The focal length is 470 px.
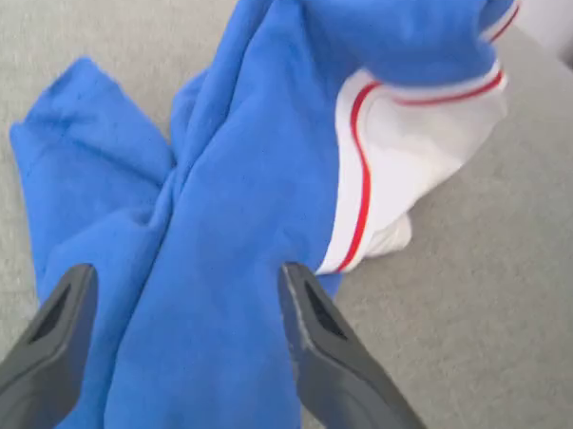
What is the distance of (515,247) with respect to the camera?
0.305 metres

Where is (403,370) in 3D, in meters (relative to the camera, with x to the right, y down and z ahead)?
(0.052, 0.071, 0.226)

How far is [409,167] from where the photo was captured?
0.757ft

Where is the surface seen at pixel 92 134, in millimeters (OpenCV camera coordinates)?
(-86, -36, 198)

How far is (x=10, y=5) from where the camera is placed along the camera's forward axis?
0.250 m

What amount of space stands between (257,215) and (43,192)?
0.282 feet

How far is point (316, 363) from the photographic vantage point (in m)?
0.082

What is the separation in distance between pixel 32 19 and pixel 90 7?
1.58 inches

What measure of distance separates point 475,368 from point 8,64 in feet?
0.913

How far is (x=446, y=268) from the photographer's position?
26.9 centimetres

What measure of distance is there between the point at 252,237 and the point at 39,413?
0.120 metres

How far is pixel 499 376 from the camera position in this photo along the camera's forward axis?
250 mm

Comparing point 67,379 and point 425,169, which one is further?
point 425,169

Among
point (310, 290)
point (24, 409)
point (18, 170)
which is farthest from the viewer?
point (18, 170)

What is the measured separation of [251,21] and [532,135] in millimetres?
274

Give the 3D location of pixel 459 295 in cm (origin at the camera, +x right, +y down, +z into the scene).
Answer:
(8.9, 4.3, 26.3)

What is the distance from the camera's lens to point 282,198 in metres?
0.195

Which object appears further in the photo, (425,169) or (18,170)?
(425,169)

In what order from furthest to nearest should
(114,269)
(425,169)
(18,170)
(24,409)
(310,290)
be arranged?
(425,169) → (18,170) → (114,269) → (310,290) → (24,409)

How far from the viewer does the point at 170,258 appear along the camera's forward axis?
0.531 ft

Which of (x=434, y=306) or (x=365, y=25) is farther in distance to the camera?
(x=434, y=306)

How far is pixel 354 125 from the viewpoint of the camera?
0.220 meters

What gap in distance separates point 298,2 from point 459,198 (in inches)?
6.38
